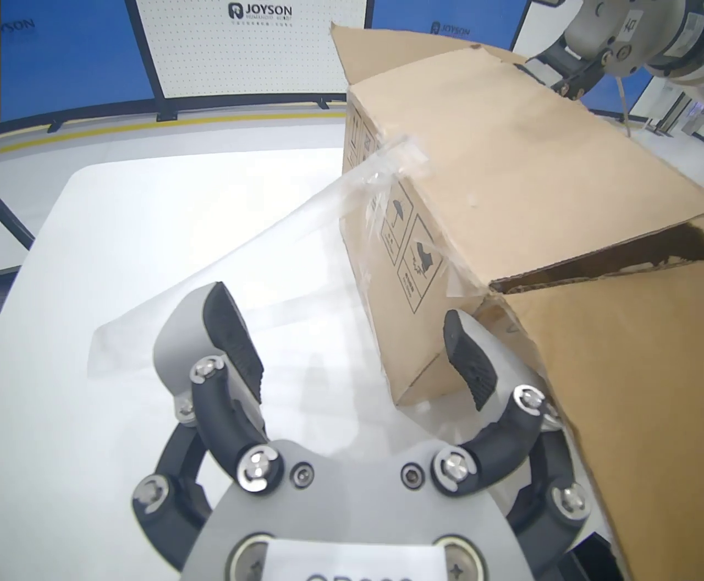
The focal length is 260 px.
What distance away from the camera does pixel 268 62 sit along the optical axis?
71.69 inches

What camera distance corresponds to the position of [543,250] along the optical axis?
0.363ft

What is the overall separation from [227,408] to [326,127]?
2.334 m

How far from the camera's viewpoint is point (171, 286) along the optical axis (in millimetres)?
264

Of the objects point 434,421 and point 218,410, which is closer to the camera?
point 218,410

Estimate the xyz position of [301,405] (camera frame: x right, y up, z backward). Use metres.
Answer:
(-0.048, -0.097, -0.221)

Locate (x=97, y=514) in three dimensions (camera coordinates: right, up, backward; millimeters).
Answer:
(-178, -152, -159)

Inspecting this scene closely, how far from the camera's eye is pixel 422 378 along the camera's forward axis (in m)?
0.177

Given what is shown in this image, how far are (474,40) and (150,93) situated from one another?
2.606 metres

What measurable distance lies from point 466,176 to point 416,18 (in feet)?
8.782

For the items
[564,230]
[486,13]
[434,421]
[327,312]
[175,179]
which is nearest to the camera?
[564,230]

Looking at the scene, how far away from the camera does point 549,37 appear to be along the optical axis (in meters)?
2.248

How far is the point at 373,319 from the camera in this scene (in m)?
0.254

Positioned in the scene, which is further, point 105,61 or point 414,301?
point 105,61

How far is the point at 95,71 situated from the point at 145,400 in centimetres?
249.3

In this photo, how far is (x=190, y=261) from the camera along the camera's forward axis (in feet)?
0.971

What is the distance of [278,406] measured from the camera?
8.60 inches

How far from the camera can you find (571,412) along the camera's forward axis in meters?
0.077

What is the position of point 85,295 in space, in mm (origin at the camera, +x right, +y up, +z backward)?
(-279, -5, -253)

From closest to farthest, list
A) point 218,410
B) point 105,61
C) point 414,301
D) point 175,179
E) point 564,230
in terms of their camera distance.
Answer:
point 218,410 < point 564,230 < point 414,301 < point 175,179 < point 105,61

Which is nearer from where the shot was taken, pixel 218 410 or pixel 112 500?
pixel 218 410

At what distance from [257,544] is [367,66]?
1.095 feet
